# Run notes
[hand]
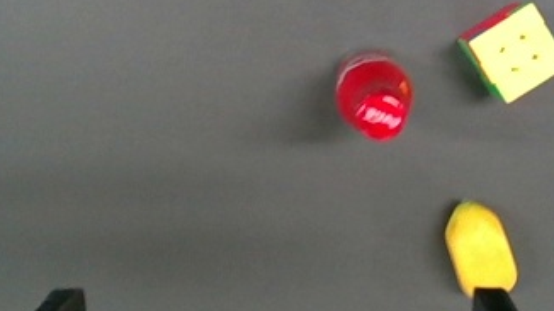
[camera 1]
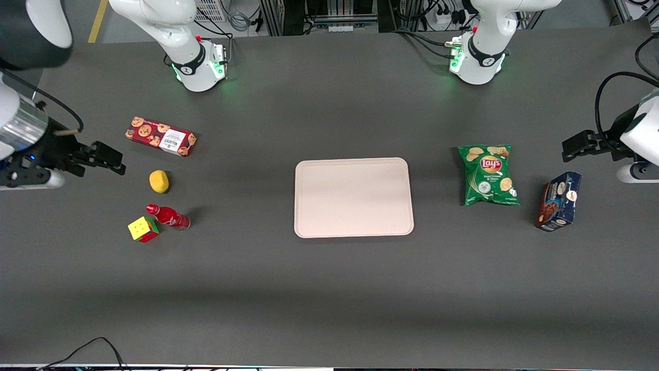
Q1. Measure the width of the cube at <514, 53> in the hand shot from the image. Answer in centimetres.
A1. around 6.4 centimetres

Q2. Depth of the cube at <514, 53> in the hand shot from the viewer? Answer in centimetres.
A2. around 49.8 centimetres

